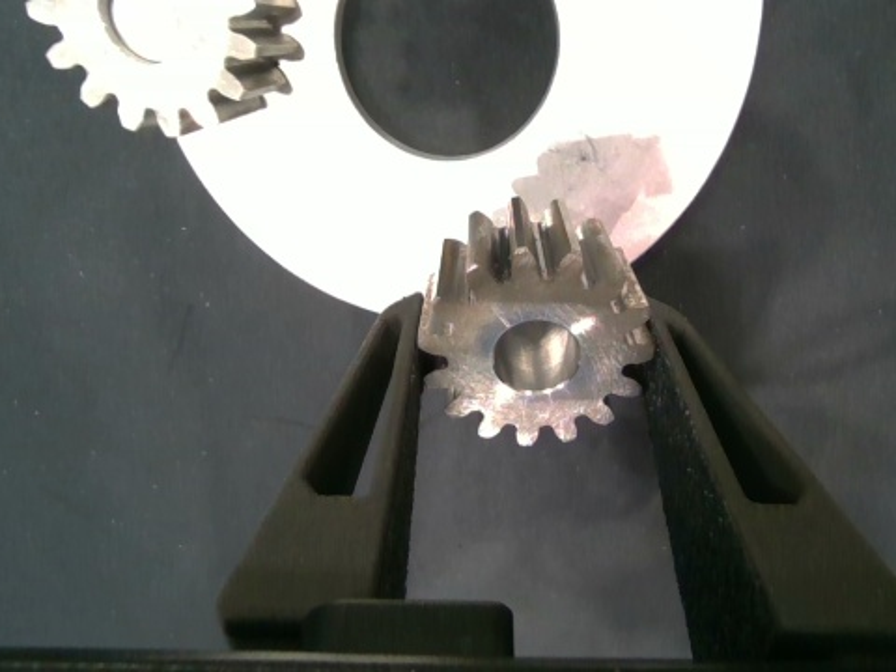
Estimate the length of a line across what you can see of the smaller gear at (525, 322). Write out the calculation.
Real size ~ 3.9 cm
Endpoints: (419, 336), (647, 306)
Apparent size = sqrt((647 - 419)**2 + (336 - 306)**2) = 230 px
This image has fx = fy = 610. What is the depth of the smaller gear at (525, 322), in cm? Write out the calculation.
Distance = focal length * real size / apparent size = 610 * 3.9 / 230 = 10.3 cm
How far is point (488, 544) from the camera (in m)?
0.213
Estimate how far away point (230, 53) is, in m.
0.108
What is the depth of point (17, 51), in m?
0.143
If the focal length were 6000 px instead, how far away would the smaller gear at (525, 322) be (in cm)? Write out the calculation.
Distance = focal length * real size / apparent size = 6000 * 3.9 / 230 = 101.7 cm
